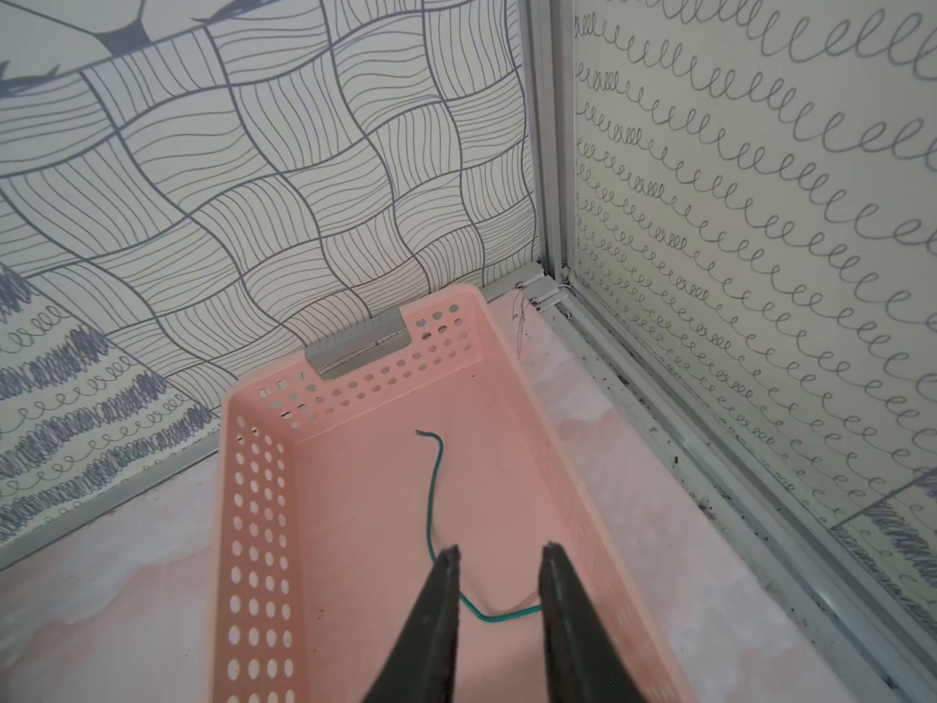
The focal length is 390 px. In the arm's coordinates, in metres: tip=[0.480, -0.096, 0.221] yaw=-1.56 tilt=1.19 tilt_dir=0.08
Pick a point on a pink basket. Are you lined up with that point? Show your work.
Pink basket: at (253, 487)
Going straight down, the gripper lands at: (548, 657)
Gap right in the image ≈ -0.197 m
Gap up in the image ≈ 0.087 m
Image right, in the arm's axes = (cos(yaw), sin(yaw)) = (cos(-1.56), sin(-1.56)) = (0.011, -1.000)
Image up, in the arm's axes = (-sin(yaw), cos(yaw)) = (1.000, 0.011)
Move = gap right × image right + gap up × image up = -0.197 × (0.011, -1.000) + 0.087 × (1.000, 0.011) = (0.085, 0.198) m
Goal = tip + move = (0.480, -0.096) + (0.085, 0.198) = (0.565, 0.102) m
Length of the move = √(0.085² + 0.198²) = 0.215 m
Lined up (within 0.02 m)? 0.215 ≥ 0.02, so no
